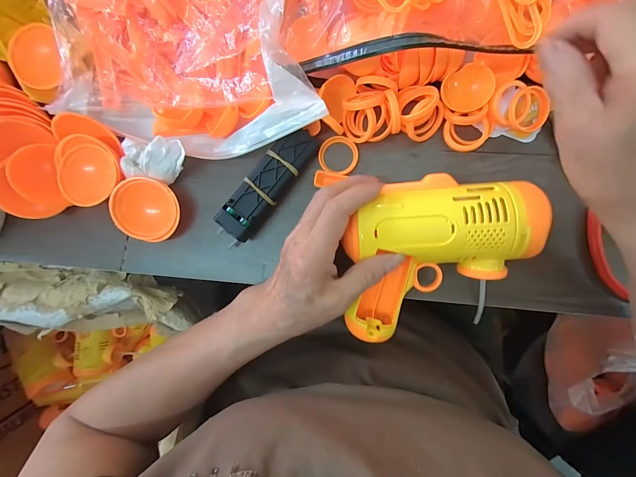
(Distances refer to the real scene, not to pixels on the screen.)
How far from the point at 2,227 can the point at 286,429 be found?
34.8 centimetres

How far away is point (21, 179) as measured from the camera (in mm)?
252

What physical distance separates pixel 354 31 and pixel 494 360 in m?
0.393

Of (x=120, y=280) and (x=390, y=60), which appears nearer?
(x=390, y=60)

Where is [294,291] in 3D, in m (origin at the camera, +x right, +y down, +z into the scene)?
(-0.016, 0.036, 0.205)

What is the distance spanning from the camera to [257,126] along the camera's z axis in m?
0.247

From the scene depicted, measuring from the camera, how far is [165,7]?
24.4 centimetres

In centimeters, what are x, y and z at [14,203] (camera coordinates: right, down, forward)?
(-25.7, -3.0, 25.5)

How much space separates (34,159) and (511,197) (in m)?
0.381

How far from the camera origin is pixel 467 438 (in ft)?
0.575

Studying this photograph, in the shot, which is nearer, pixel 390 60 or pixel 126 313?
pixel 390 60

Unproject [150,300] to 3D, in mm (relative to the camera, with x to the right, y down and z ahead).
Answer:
(-167, 61, 299)

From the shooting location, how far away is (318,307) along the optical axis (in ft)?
0.677

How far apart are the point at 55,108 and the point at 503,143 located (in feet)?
1.278

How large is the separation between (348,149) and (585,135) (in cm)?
16.3

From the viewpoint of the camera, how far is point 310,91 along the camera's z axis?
0.736 ft

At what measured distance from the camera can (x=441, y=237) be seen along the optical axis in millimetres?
205

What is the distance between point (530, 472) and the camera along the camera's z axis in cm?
15.9

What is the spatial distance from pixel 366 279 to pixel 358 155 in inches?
4.64

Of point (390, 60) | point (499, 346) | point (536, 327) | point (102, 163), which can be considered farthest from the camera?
point (536, 327)

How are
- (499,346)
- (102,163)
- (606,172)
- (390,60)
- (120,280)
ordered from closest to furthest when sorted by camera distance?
1. (606,172)
2. (390,60)
3. (102,163)
4. (120,280)
5. (499,346)

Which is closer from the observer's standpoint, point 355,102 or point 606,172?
point 606,172

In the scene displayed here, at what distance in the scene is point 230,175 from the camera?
282mm
